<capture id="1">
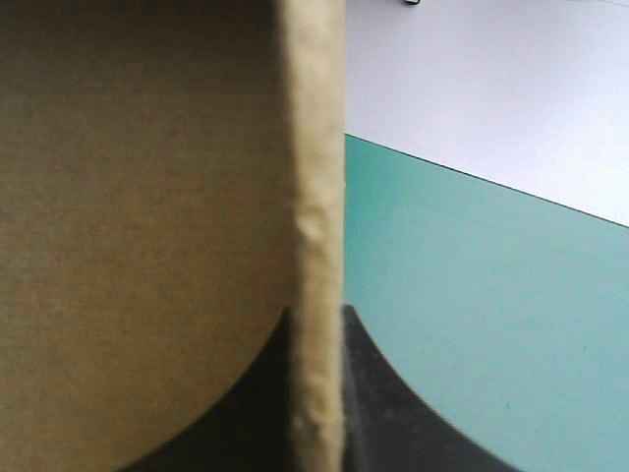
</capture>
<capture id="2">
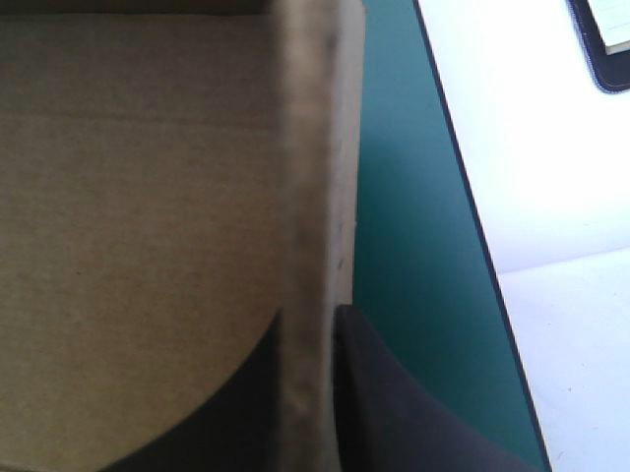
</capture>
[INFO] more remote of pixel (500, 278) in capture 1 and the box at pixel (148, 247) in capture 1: pixel (500, 278) in capture 1
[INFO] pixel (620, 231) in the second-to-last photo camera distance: 0.484 m
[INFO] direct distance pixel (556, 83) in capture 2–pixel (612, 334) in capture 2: 0.147 m
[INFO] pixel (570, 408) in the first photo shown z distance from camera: 0.399 m
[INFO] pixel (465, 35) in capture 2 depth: 0.295 m
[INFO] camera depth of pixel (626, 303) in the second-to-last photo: 0.444 m
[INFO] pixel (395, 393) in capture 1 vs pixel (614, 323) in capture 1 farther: pixel (614, 323) in capture 1
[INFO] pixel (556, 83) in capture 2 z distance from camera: 0.289 m
